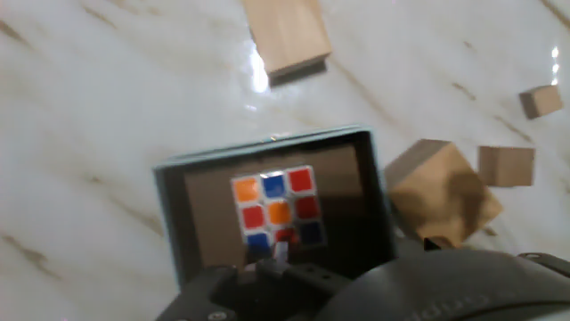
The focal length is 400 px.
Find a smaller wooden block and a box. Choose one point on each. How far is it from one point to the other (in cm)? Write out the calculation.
Smaller wooden block: at (506, 165), depth: about 31.3 cm
Box: at (443, 193), depth: about 27.8 cm
Offset across the image: about 6.5 cm
Depth offset = 31.3 - 27.8 = 3.5 cm
Straight-line distance = sqrt(offset across the image^2 + depth offset^2) = sqrt(6.5^2 + 3.5^2) = 7.4 cm
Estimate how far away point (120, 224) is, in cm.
33.1
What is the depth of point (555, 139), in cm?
33.9
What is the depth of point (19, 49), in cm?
31.6
